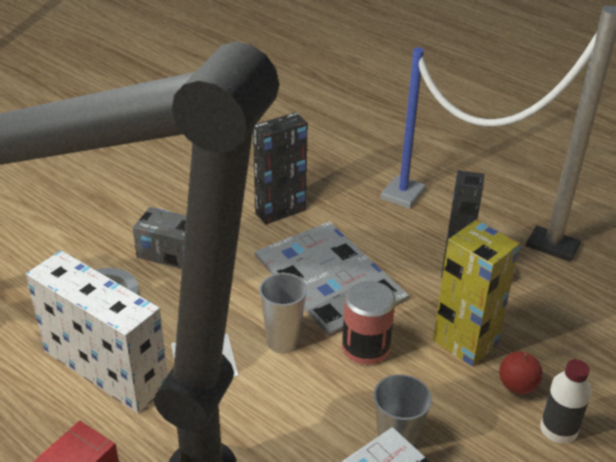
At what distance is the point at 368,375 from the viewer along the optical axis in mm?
1301

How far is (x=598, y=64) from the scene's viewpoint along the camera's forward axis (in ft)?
4.277

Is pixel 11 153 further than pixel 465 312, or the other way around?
pixel 465 312

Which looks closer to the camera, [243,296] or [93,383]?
[93,383]

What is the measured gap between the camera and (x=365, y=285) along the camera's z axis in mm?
1292

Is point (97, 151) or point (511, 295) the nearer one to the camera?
point (511, 295)

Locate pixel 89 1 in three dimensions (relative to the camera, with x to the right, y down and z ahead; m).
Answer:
(-0.571, -0.599, 2.286)

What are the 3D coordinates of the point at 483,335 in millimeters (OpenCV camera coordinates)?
(259, 154, 1290)

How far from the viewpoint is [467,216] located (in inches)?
54.41

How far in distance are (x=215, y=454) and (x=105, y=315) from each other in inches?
9.40

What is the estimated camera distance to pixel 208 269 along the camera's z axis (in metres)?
0.868

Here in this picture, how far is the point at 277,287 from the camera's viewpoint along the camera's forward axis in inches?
51.88

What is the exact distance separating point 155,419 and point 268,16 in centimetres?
129.7

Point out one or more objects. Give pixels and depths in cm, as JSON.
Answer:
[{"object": "box", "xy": [99, 329], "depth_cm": 117.5}, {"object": "bottle", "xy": [567, 402], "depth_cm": 116.1}]

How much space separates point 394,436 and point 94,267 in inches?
24.69

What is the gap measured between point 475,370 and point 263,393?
32.1cm

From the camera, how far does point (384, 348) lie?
4.277ft

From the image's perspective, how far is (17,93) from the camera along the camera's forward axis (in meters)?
1.914
